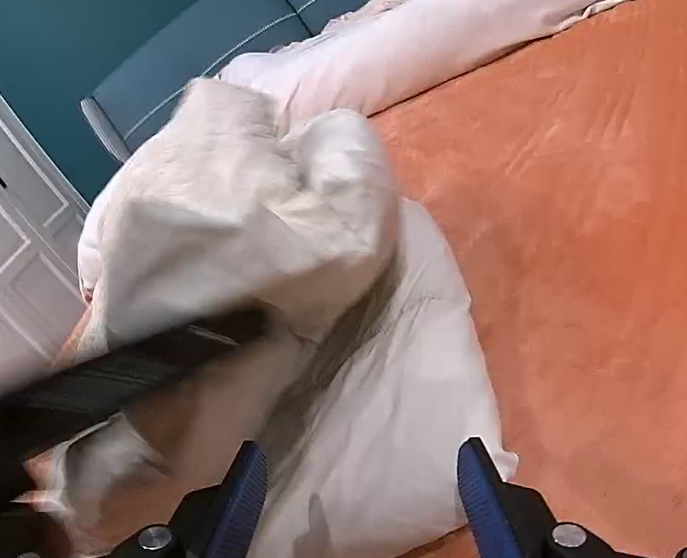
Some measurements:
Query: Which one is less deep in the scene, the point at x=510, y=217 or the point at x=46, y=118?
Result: the point at x=510, y=217
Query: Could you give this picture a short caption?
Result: Robot handling rumpled white bedding
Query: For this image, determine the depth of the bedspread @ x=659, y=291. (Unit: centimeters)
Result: 21 centimeters
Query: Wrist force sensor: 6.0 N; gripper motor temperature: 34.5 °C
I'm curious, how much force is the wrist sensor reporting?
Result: The wrist force sensor is reporting 6.0 N.
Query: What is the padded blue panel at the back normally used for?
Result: It is a headboard, normally used to finish the head end of a bed and give people something to lean against.
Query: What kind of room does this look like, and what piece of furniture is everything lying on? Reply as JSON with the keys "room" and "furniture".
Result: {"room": "bedroom", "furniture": "bed"}
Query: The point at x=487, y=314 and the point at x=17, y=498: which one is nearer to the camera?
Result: the point at x=17, y=498
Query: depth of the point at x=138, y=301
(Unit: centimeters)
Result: 12 centimeters
